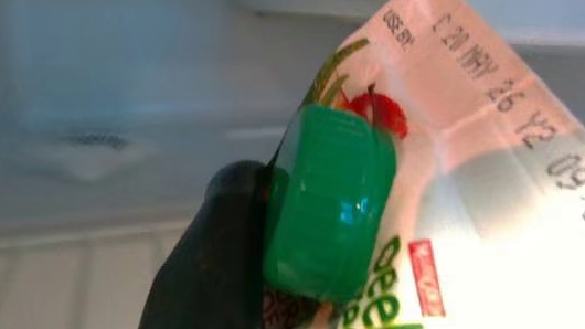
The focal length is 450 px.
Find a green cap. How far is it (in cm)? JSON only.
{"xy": [334, 204], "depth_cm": 5.9}
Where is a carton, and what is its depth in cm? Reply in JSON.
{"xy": [460, 200], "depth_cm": 5.8}
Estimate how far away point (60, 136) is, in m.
0.296
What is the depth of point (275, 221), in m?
0.062
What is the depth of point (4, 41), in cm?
28.4
